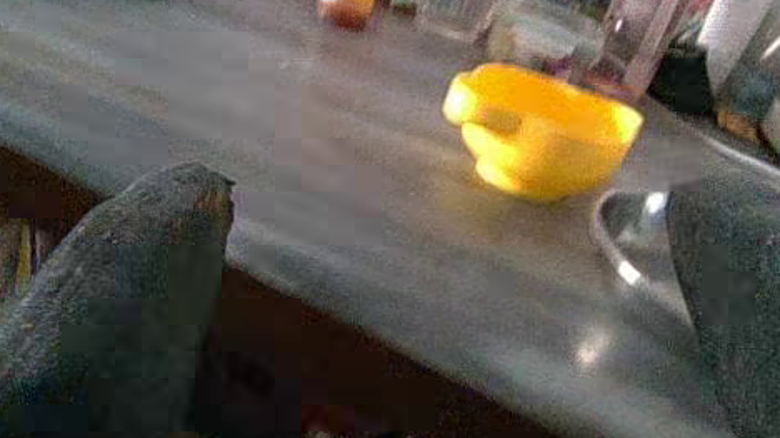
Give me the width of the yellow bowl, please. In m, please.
0.105 m

